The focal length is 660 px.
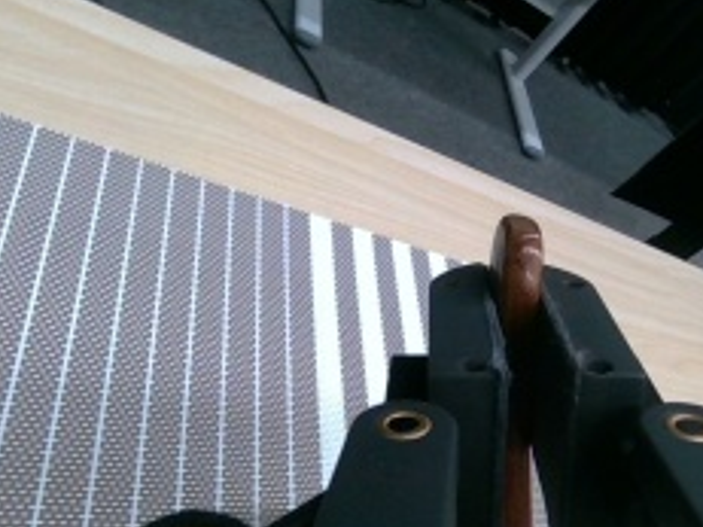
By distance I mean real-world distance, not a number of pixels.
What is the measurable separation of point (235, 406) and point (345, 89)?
1.479m

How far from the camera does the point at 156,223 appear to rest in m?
0.276

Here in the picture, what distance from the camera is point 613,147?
7.608 ft

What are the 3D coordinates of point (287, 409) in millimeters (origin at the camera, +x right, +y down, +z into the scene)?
(-23, 55, 255)

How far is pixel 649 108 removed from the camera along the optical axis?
2.640 m

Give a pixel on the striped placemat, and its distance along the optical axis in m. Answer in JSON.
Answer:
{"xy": [77, 306], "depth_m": 0.240}

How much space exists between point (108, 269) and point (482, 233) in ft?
0.695

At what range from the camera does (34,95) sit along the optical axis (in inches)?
11.15

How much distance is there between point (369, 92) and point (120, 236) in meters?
1.502

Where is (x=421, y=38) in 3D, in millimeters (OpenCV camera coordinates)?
(218, -690, 2024)

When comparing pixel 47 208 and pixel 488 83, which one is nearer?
pixel 47 208

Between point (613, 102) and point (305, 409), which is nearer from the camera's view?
point (305, 409)

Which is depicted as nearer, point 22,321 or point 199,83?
point 22,321

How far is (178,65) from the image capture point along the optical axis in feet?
1.106

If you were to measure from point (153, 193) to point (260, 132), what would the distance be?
0.244 feet

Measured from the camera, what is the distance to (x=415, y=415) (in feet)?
0.237

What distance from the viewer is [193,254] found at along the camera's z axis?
0.903 feet

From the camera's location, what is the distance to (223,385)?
249mm
